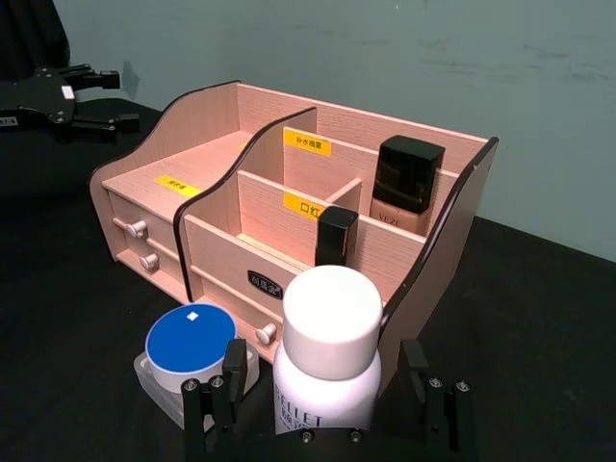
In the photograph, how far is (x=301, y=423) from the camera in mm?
143

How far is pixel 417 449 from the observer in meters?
0.104

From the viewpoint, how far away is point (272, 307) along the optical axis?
0.256m

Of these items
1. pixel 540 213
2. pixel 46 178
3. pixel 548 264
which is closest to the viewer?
pixel 548 264

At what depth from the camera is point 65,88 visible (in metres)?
0.365

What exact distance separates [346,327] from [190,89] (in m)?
0.668

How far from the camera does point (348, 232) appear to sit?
212 mm

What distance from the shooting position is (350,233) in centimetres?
21.5

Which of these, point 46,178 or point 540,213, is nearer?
point 540,213

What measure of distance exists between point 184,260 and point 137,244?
9.0 cm

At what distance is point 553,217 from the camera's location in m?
0.417

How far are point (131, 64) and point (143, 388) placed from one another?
2.358 ft

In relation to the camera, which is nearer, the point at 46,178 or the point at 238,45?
the point at 46,178

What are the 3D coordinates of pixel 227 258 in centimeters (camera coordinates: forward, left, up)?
(26.2, 5.4, -1.9)

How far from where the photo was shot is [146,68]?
735 millimetres

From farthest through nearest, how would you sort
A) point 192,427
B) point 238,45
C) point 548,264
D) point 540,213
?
point 238,45
point 540,213
point 548,264
point 192,427

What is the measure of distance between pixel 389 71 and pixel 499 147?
0.510ft

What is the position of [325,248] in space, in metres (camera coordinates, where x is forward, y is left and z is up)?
(0.223, -0.012, -0.010)

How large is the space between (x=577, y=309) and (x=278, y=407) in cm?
30.0

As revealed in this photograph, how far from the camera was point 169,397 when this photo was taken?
0.217 meters

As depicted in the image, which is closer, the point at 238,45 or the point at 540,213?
the point at 540,213

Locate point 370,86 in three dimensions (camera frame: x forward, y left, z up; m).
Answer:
(0.477, -0.082, 0.183)

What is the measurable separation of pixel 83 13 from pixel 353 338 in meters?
0.943
